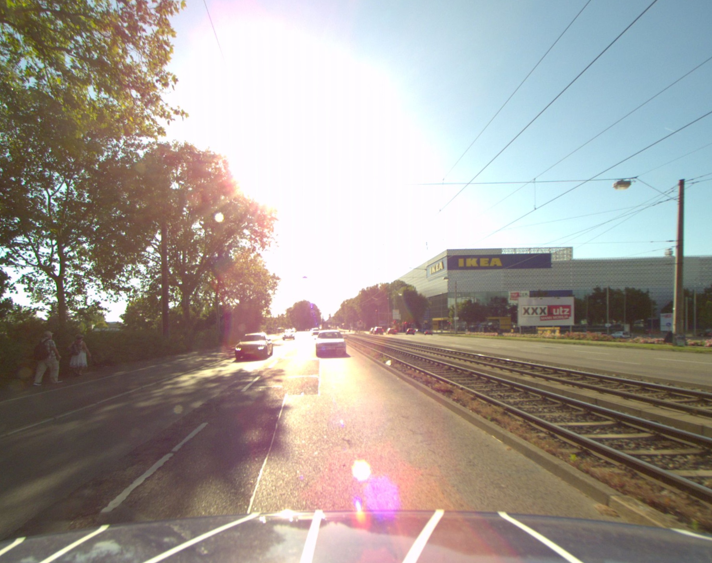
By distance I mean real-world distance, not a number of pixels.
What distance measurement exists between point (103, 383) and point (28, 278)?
33.2ft

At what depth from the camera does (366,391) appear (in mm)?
8835

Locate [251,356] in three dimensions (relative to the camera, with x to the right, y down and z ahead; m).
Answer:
(-5.86, 4.13, 18.84)

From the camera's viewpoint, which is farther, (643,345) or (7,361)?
(643,345)

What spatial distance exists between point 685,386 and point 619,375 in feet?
6.54

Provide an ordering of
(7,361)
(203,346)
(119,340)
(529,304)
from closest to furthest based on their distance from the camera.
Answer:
(7,361) → (119,340) → (203,346) → (529,304)

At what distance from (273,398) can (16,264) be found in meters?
13.2

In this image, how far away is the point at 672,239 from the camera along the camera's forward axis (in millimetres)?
28104

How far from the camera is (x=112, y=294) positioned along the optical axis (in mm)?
16717

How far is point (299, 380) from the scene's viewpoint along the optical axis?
1084cm

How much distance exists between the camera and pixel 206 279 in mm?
34805

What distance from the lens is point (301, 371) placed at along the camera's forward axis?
13185mm

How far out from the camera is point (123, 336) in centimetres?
1678

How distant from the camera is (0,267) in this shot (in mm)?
12849

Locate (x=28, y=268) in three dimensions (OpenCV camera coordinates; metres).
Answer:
(-13.70, -0.60, 13.72)

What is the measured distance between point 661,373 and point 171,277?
1121 inches

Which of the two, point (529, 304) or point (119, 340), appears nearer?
point (119, 340)

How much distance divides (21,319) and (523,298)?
189 ft

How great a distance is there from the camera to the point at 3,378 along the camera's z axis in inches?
358

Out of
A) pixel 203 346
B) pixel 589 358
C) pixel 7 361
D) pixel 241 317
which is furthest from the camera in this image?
pixel 241 317

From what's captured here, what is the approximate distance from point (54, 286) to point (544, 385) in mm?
19160

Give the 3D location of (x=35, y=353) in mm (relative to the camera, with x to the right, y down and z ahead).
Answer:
(-9557, 2088, 9476)

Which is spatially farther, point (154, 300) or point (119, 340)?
point (154, 300)
